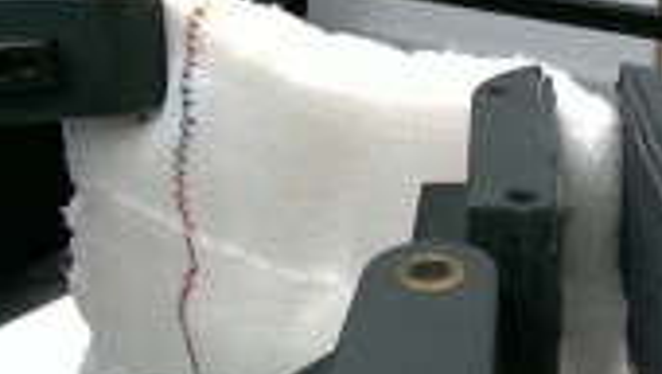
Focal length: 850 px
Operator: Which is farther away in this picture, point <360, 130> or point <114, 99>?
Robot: Point <114, 99>.
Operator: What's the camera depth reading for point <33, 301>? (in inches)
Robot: 76.8 in.
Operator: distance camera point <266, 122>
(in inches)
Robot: 6.0 in.
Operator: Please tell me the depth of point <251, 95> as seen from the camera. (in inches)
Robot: 6.1 in.
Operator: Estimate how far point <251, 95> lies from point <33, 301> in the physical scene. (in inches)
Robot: 75.0 in.
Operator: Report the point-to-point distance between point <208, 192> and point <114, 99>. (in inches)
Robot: 1.0 in.
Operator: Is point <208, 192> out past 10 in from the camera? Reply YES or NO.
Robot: NO.
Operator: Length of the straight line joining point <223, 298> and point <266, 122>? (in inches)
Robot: 1.3 in.
